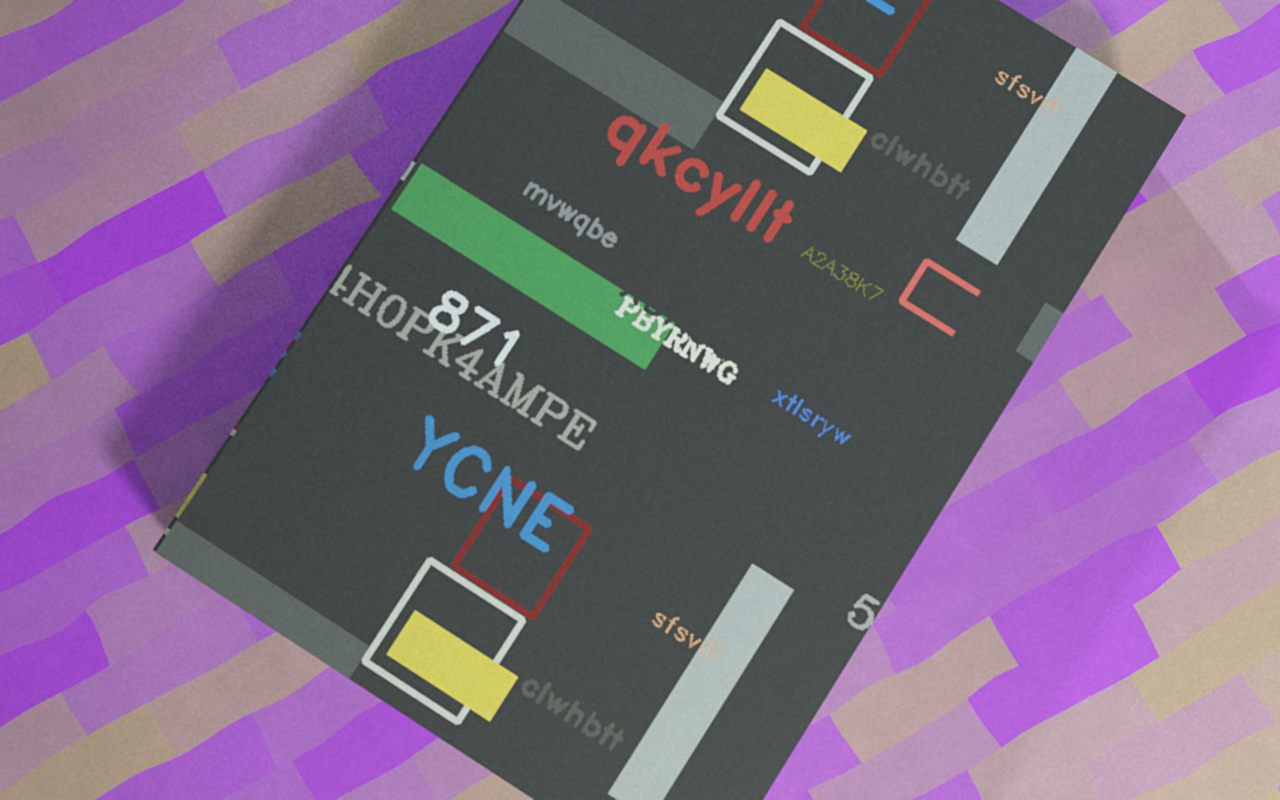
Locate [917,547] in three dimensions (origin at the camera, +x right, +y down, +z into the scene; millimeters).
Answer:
(52, 28, 323)

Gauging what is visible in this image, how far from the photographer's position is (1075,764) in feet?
1.115

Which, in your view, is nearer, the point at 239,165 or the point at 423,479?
the point at 423,479

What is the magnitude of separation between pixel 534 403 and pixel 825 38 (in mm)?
90

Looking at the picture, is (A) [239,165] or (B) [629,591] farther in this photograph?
(A) [239,165]

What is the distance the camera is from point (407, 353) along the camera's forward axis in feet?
1.073

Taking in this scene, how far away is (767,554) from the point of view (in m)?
0.323

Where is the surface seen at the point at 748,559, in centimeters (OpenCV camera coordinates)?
(2.0, 3.0, 32.3)

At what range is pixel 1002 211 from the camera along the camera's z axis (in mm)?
331

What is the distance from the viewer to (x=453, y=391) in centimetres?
32.6

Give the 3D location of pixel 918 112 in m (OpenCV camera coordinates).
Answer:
(0.054, -0.055, 0.333)

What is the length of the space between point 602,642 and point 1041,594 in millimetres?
90

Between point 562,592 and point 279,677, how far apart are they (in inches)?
2.47

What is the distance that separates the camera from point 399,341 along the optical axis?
0.327 meters

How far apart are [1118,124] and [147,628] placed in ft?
0.701

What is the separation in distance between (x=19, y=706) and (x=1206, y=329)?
9.78 inches

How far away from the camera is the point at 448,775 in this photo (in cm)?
33.9

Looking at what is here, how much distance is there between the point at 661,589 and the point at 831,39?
0.363ft

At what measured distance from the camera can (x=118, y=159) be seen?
35.2 cm

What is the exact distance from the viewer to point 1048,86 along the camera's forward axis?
1.093 feet
